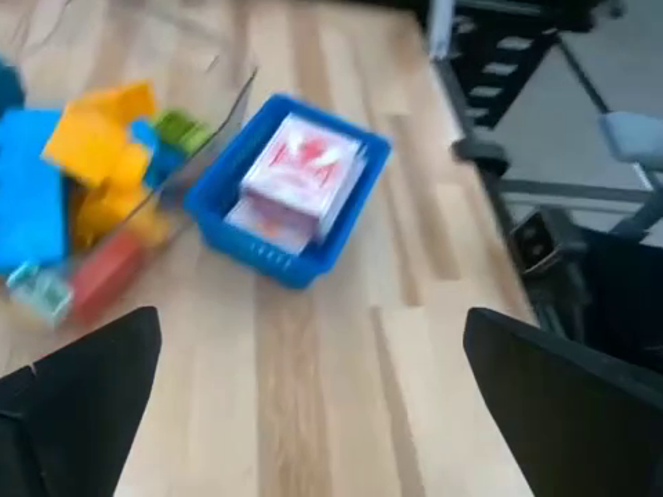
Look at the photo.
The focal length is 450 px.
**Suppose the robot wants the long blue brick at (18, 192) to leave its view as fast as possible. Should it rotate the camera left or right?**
right

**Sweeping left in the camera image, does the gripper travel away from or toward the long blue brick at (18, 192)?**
toward

